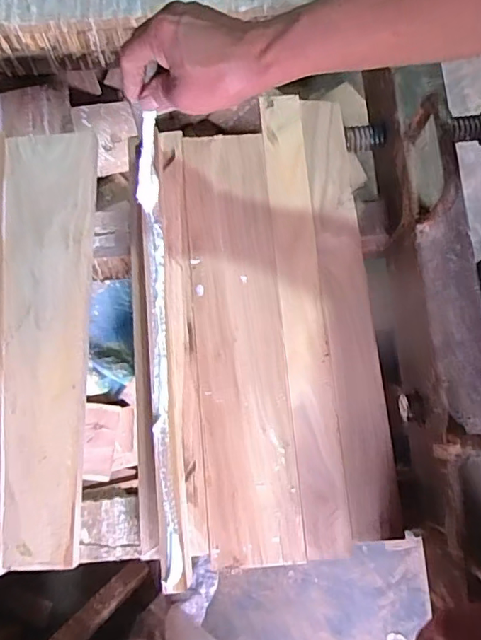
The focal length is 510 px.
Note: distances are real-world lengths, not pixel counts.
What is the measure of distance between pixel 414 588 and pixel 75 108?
1310mm

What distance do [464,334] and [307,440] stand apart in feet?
0.587

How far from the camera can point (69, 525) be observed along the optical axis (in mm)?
489

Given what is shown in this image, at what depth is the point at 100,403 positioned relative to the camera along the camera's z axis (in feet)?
3.338

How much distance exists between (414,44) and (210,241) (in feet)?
0.894

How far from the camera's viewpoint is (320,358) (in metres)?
0.521

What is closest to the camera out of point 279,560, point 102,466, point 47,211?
point 279,560

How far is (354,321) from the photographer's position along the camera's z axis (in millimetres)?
536

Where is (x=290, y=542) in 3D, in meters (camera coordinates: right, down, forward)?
(0.047, 0.207, 0.480)

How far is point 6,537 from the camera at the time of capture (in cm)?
48.4

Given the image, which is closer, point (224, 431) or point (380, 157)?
point (224, 431)

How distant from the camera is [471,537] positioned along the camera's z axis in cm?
43.2

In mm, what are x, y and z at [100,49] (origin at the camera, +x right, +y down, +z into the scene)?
(-187, -363, 684)

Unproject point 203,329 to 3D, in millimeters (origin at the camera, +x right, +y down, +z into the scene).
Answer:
(-38, 10, 529)

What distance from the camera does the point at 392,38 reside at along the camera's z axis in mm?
348

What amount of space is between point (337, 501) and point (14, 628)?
87.7 cm

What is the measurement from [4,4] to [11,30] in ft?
0.099

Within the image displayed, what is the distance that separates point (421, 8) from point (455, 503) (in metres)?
0.389

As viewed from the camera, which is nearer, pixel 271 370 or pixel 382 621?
pixel 271 370

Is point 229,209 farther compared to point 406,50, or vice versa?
point 229,209

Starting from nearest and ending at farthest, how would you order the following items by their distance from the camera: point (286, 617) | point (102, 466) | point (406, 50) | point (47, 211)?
point (406, 50), point (47, 211), point (102, 466), point (286, 617)

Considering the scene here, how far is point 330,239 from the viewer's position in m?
0.558

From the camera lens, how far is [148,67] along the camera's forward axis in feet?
1.413
